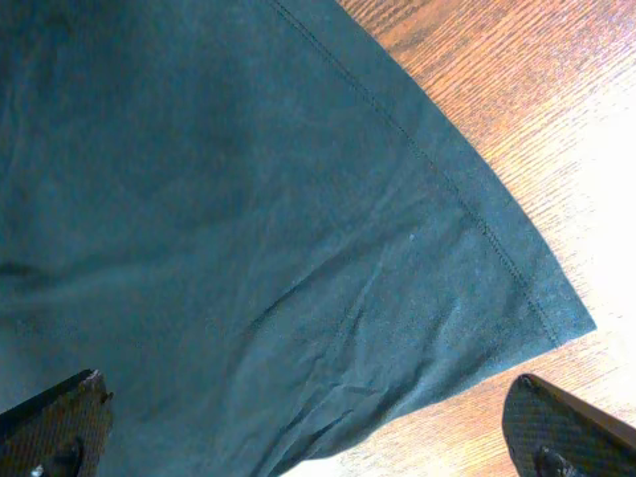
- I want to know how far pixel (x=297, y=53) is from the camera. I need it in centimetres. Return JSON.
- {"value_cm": 24.8}
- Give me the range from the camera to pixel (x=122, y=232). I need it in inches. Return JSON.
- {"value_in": 12.8}
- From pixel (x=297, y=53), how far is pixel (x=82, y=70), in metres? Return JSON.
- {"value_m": 0.156}
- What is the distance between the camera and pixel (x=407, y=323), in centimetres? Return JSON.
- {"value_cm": 28.4}
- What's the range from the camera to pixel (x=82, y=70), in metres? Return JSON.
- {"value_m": 0.290}
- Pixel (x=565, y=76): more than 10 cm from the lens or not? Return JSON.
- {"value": true}
